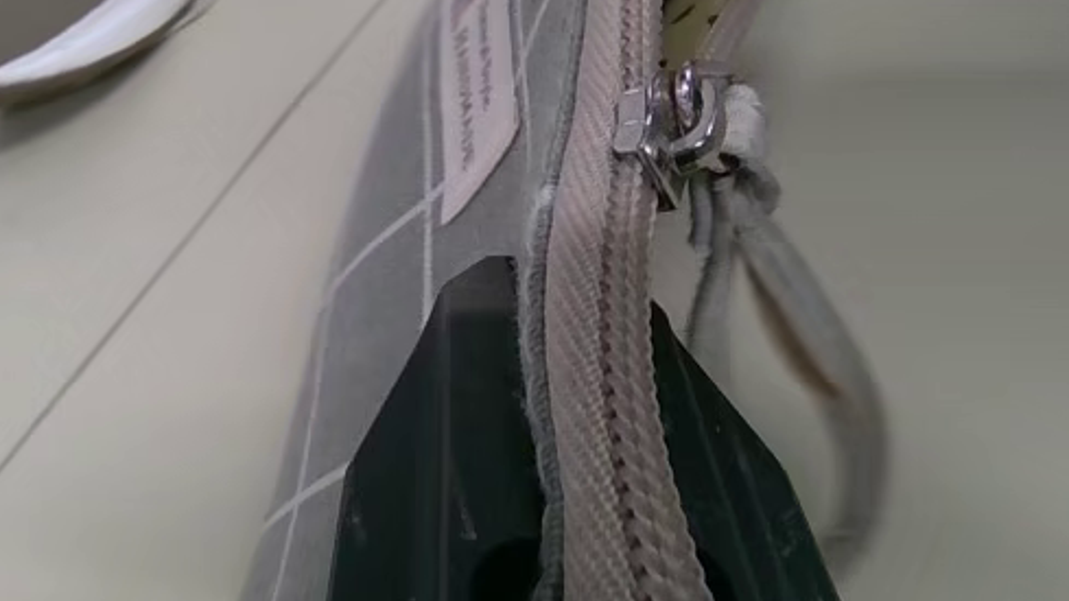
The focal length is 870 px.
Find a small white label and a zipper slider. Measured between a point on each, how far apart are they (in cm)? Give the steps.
Small white label: at (477, 97), depth ~ 12.1 cm
Zipper slider: at (672, 121), depth ~ 7.8 cm
Gap across the image ~ 1.8 cm
Depth gap = 12.1 - 7.8 = 4.3 cm
Total distance = sqrt(gap across the image**2 + depth gap**2) = sqrt(1.8**2 + 4.3**2) = 4.7 cm
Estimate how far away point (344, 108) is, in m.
0.253
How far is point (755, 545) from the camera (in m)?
0.061
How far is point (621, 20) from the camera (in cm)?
8.6
